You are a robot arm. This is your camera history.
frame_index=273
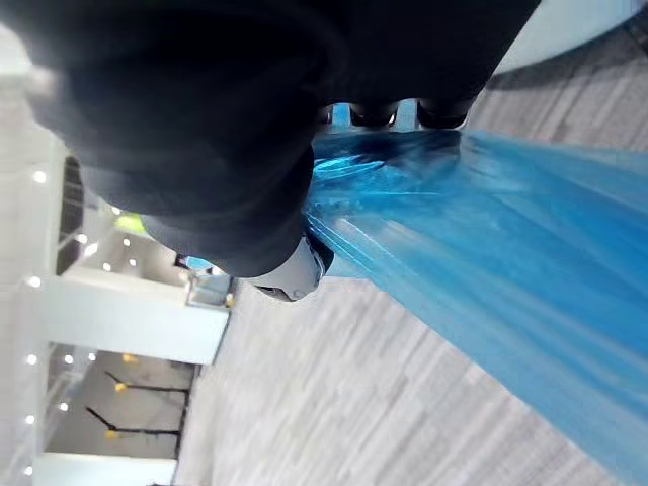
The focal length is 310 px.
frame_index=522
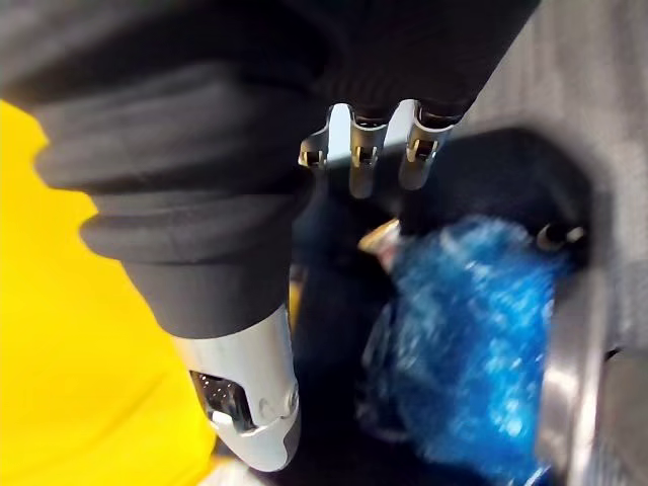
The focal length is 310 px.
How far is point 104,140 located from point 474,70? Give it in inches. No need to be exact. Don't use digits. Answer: three inches
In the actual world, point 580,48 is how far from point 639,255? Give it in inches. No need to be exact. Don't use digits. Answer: sixteen inches
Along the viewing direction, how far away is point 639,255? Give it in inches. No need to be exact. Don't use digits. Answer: seventeen inches
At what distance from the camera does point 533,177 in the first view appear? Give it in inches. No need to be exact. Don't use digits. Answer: three inches
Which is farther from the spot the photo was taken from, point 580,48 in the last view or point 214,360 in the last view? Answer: point 580,48 in the last view
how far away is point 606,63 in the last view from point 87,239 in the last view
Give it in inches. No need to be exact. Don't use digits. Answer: thirty-one inches
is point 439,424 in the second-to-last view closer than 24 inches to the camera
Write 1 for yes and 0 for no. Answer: 0
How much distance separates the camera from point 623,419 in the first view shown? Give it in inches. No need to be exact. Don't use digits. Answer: three inches
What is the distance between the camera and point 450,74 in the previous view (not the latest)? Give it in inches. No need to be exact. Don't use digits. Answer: three inches
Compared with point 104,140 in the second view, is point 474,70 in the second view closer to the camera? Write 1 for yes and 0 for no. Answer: 0
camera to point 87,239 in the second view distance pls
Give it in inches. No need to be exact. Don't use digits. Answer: two inches
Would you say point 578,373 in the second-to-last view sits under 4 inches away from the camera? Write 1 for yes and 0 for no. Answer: 1
